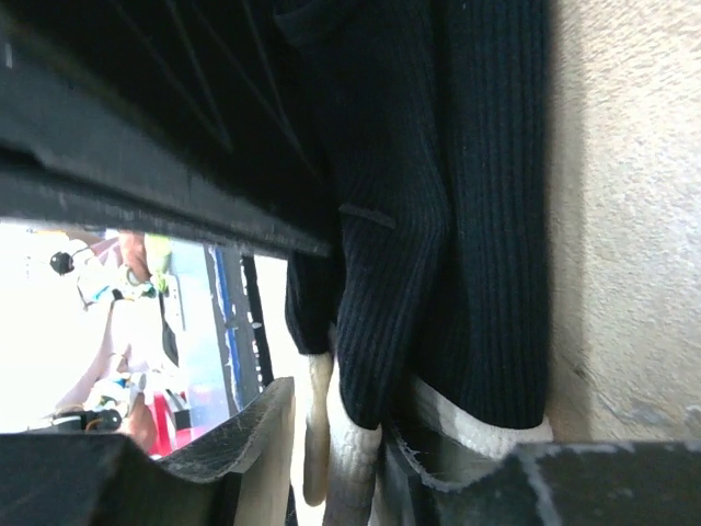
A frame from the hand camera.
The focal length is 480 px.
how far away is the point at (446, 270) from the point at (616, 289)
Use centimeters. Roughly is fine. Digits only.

3

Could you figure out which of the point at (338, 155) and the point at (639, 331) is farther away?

point at (338, 155)

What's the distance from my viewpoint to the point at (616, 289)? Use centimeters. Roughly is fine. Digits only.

8

